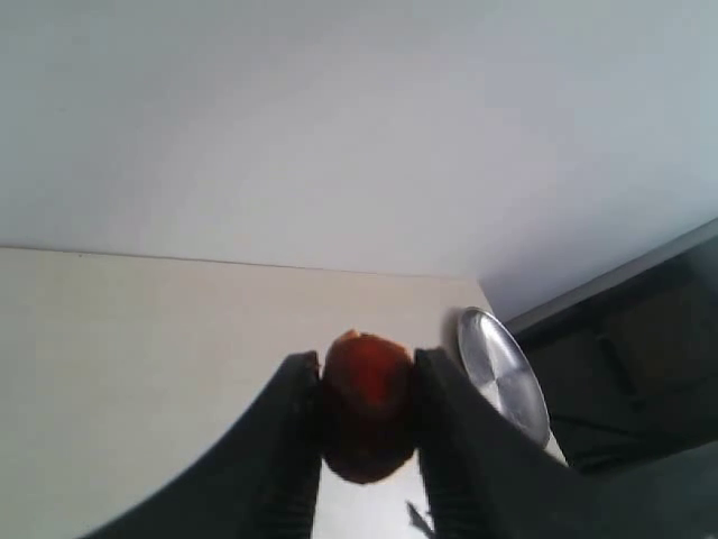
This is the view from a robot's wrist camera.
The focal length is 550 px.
The photo places the round metal lid near (504, 375) at a depth of 78 cm.
Pixel (223, 428) sits 39 cm from the camera.
Of pixel (715, 138) and pixel (229, 304), the shallower in depth is pixel (229, 304).
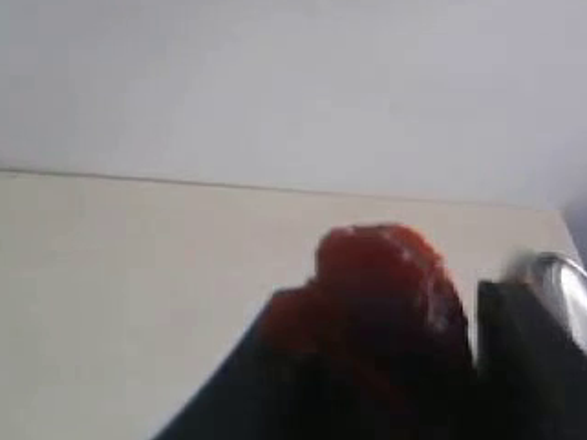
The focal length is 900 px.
The photo places the date near (395, 408) at a depth of 11 cm.
Pixel (123, 386) sits 47 cm from the camera.
Of pixel (474, 212) and pixel (384, 358), the shallower in depth is pixel (384, 358).
